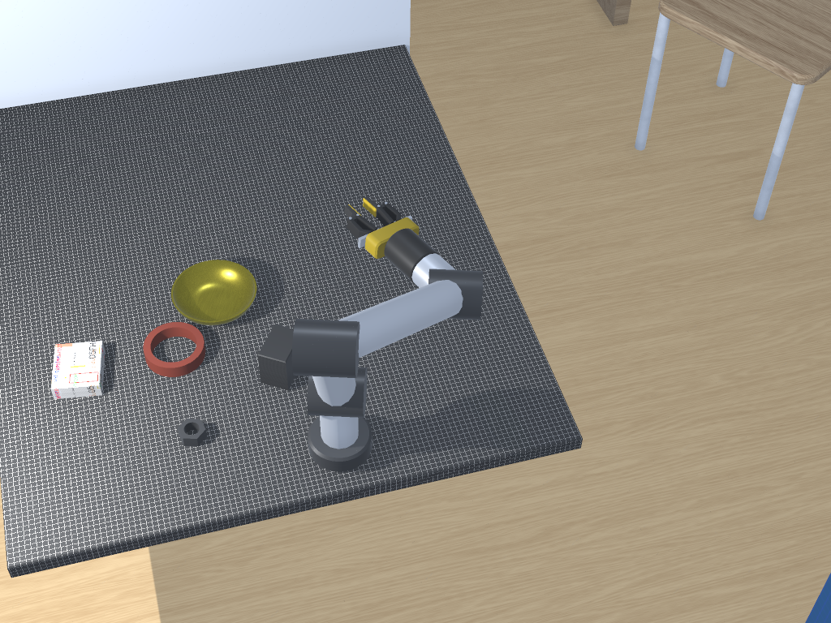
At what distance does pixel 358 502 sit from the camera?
265.5cm

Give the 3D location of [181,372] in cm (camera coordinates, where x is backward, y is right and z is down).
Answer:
(-207.7, -38.3, 10.0)

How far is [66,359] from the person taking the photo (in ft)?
6.78

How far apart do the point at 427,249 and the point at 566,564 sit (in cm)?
89.4

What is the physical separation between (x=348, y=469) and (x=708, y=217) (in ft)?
5.30

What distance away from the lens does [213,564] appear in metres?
2.55

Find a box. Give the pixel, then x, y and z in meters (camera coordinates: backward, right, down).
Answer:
[78,370], at (-2.053, -0.546, 0.095)

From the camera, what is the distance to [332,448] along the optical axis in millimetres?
1948

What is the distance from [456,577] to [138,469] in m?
0.83

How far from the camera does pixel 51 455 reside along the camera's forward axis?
6.479 ft

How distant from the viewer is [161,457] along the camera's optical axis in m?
1.98

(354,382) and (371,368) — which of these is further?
(371,368)

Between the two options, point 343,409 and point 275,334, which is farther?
point 275,334

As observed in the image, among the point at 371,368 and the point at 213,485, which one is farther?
the point at 371,368

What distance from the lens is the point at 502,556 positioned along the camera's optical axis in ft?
8.44

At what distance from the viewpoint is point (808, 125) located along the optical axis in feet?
11.44

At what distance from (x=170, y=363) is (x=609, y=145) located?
171.8cm

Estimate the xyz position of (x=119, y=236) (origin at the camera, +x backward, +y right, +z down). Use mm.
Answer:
(-2295, -535, -136)
